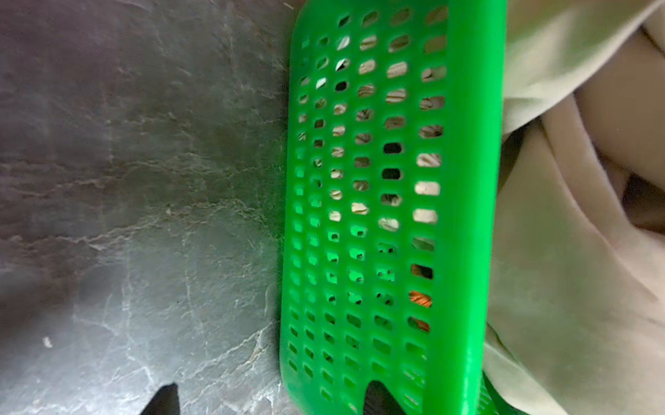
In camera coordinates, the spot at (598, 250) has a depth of 13 centimetres.
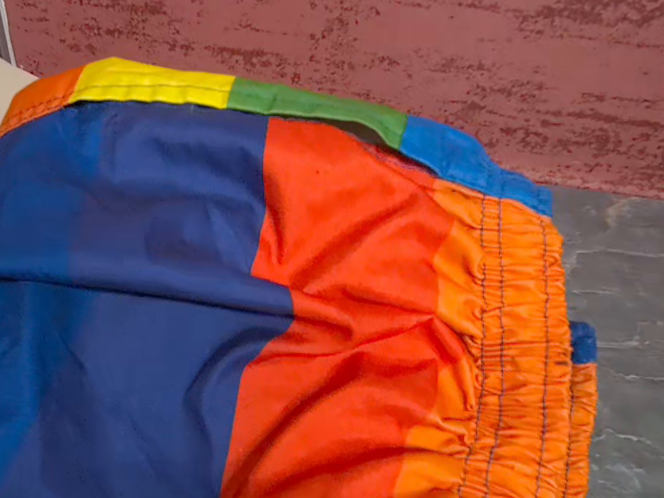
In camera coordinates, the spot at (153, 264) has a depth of 17 centimetres.
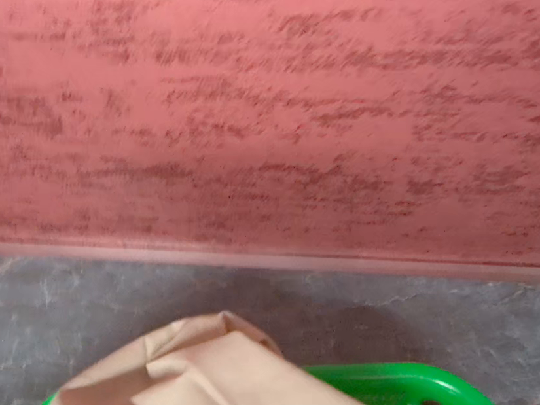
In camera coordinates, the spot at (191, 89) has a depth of 38 centimetres.
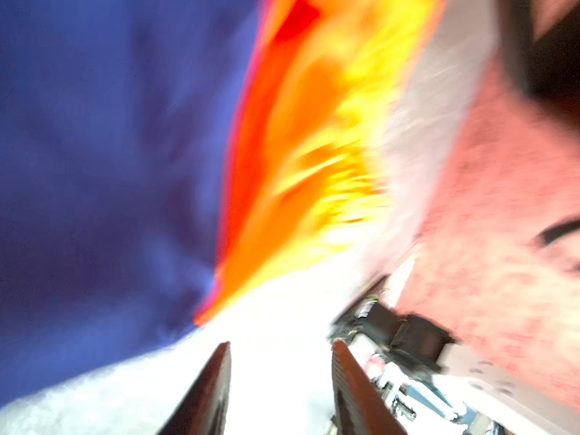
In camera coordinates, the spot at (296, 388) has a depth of 40 centimetres.
